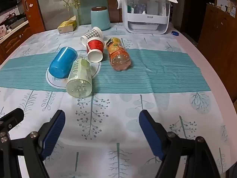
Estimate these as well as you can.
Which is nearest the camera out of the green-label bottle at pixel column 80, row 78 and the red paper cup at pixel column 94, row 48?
the green-label bottle
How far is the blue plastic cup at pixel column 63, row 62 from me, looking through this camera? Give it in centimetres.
roughly 33.8 centimetres
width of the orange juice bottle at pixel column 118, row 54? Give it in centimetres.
roughly 5.5 centimetres
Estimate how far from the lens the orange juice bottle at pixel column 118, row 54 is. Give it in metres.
roughly 0.321 metres
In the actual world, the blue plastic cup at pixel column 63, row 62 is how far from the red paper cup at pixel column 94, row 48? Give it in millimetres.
roughly 114 millimetres
